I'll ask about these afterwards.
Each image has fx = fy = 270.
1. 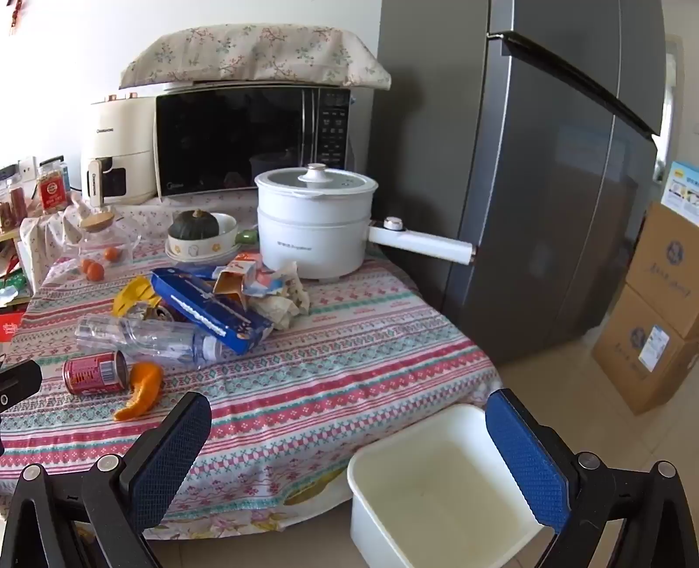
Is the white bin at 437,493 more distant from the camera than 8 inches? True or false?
true
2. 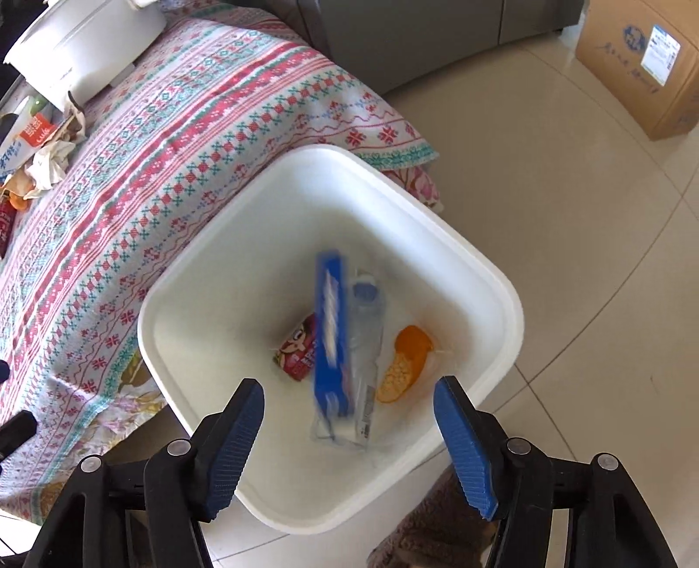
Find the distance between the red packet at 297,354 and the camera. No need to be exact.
around 15 inches
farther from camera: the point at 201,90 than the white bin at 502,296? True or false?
true
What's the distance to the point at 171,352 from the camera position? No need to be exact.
around 9 inches
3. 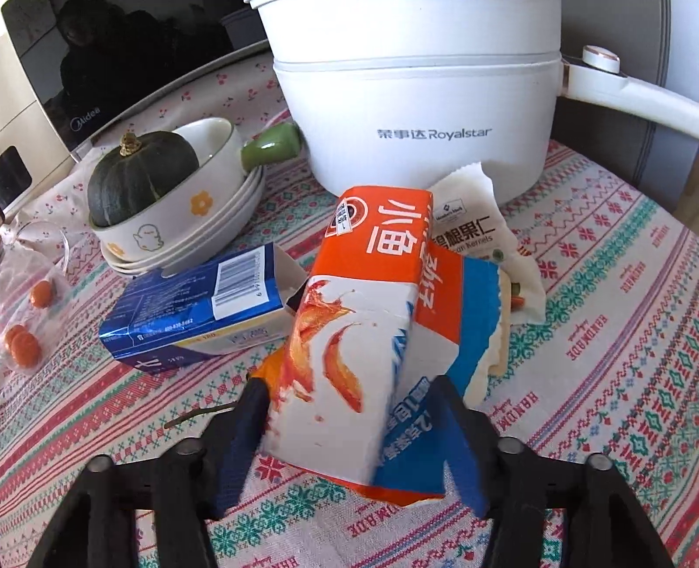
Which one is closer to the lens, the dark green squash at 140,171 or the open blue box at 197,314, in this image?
the open blue box
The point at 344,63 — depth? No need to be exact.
around 5 inches
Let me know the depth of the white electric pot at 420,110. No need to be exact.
around 6 inches
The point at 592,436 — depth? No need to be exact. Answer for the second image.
around 13 inches
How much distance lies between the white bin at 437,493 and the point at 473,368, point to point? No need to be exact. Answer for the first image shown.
around 11 inches
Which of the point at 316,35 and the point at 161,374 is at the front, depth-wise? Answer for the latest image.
the point at 316,35
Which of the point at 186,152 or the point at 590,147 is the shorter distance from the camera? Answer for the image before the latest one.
the point at 186,152
